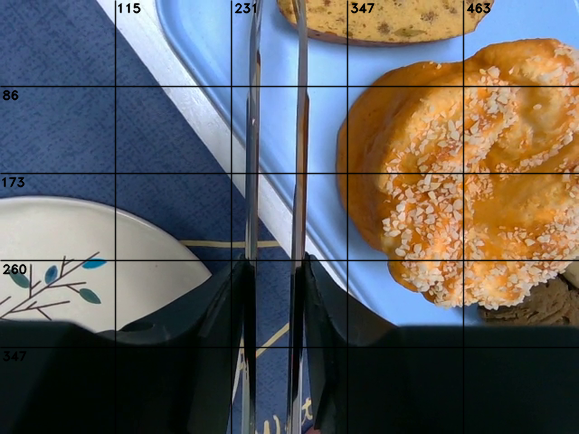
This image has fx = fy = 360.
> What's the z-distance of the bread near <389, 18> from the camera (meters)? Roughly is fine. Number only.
0.18
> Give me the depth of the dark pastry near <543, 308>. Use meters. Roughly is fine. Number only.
0.20
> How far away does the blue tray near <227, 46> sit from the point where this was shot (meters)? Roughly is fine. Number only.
0.19
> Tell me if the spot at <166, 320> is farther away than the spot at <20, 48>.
no
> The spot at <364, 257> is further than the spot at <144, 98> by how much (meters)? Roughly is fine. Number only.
0.04
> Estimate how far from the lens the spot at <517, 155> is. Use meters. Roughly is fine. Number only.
0.17
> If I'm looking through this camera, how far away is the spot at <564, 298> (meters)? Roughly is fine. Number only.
0.20
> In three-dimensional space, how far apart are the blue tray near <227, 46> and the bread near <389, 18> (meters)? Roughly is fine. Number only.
0.09
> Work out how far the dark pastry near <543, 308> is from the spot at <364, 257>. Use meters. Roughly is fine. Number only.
0.10
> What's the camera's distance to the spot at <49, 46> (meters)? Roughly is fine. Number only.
0.18
